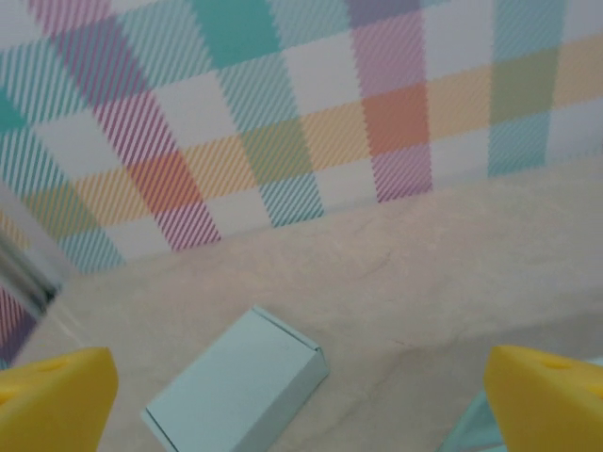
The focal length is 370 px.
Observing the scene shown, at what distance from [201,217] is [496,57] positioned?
0.47m

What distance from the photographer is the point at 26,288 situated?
2.037 feet

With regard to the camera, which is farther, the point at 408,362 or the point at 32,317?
the point at 32,317

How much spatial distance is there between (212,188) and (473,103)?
39.5 cm

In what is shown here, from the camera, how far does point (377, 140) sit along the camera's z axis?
1.756ft

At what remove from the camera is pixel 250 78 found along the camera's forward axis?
0.48 m

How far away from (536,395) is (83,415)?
0.10 meters

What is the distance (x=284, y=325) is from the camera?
0.39 m

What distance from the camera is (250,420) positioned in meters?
0.32

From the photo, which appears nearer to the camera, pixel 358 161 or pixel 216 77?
pixel 216 77

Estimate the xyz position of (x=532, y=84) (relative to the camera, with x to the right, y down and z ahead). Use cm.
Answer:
(32.5, -19.6, 50.2)

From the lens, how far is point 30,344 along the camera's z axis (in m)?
0.53

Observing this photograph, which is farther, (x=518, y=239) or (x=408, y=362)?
(x=518, y=239)

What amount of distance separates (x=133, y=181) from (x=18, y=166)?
15.9 cm

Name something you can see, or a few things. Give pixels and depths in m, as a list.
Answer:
- small folded teal box (236,386): 0.345 m

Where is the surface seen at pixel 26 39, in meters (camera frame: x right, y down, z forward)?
(-0.320, -0.224, 0.436)

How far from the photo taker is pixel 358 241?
0.53 metres

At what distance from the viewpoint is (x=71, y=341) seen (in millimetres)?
514
